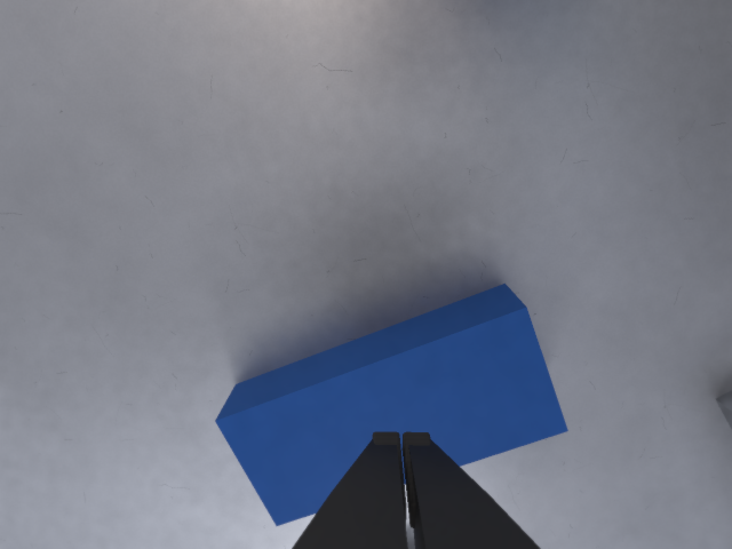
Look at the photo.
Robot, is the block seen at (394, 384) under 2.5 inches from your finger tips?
Yep
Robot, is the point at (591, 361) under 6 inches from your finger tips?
Yep
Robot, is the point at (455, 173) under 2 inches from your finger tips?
Nope
